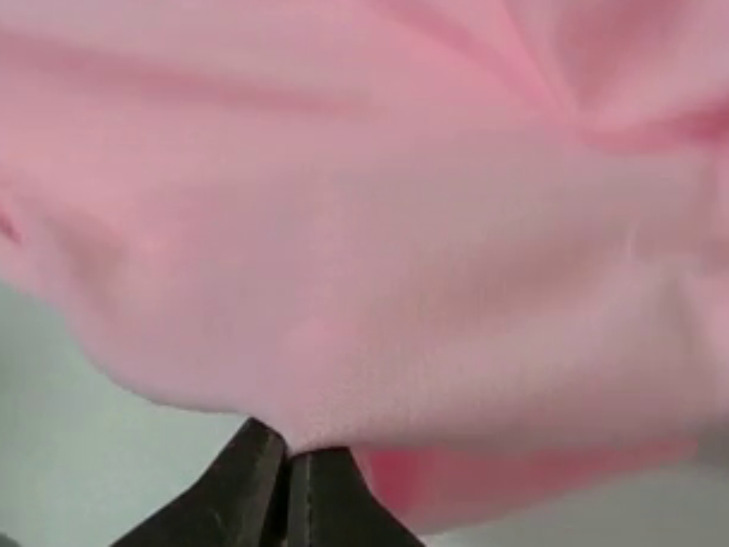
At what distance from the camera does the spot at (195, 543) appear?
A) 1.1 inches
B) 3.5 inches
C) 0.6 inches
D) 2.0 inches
B
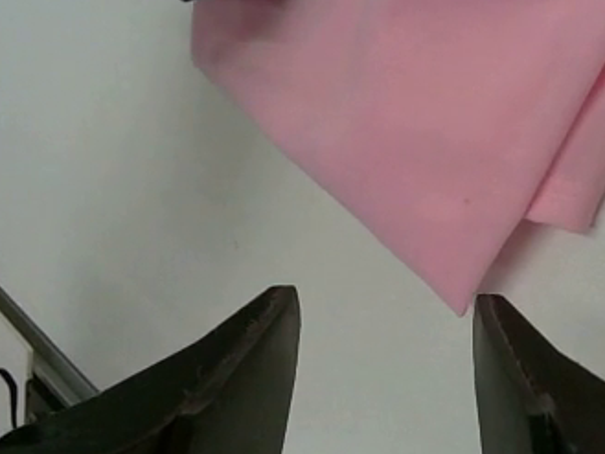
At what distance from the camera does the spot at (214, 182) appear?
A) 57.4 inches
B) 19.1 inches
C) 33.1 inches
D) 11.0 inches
B
